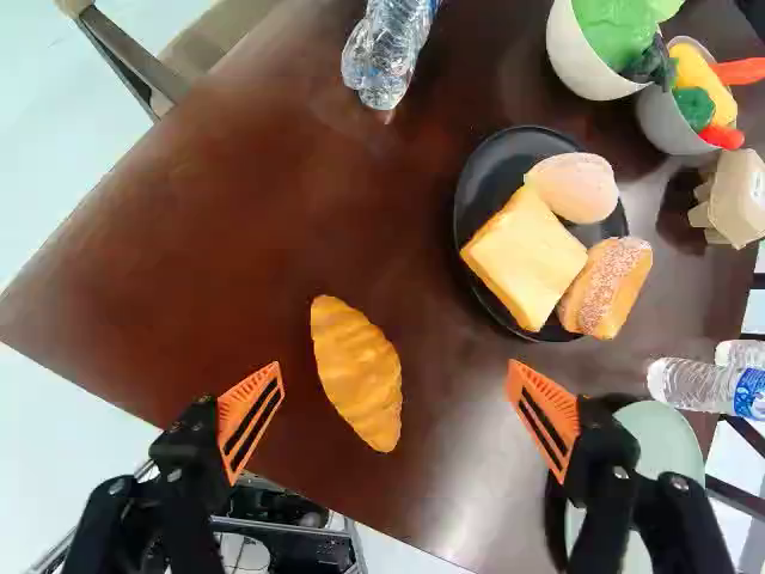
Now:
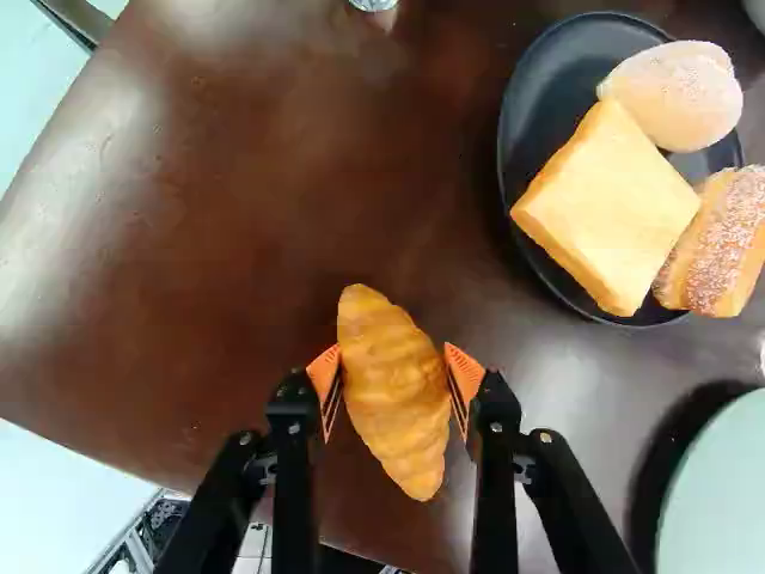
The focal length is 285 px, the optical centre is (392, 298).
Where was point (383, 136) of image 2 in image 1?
[376, 193]
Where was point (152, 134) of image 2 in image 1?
[215, 173]
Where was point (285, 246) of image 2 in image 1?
[300, 261]
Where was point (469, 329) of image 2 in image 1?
[427, 334]
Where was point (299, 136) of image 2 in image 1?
[318, 187]
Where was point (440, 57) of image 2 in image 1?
[419, 146]
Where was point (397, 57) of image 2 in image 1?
[390, 143]
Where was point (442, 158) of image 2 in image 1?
[416, 212]
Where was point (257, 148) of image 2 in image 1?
[288, 192]
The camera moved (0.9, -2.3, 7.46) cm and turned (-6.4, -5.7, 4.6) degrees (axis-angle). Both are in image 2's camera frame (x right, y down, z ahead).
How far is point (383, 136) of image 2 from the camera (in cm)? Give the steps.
Match in image 1: (376, 193)
Lens distortion: small
With the camera's turn undone = (376, 193) rotated by (6.4, 5.7, -4.6) degrees = (394, 156)
Parallax in y = 156 − 136 = 20 px
Pixels from centre = 156 − 298 = -142 px
Depth = (focal length × move down − pixels from centre × move ahead) ÷ parallax = (285 × (-2.3) − (-142) × 7.46) ÷ 20 = (-655.5 − (-1059.32)) ÷ 20 = 403.82 ÷ 20 = 20.2 cm
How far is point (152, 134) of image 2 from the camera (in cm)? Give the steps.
Match in image 1: (215, 173)
Lens distortion: small
With the camera's turn undone = (215, 173) rotated by (6.4, 5.7, -4.6) degrees = (234, 155)
Parallax in x = 234 − 152 = 82 px
Pixels from centre = 234 − 392 = -158 px
Depth = (focal length × move right − pixels from centre × move ahead) ÷ parallax = (285 × 0.9 − (-158) × 7.46) ÷ 82 = (256.5 − (-1178.68)) ÷ 82 = 1435.18 ÷ 82 = 17.5 cm
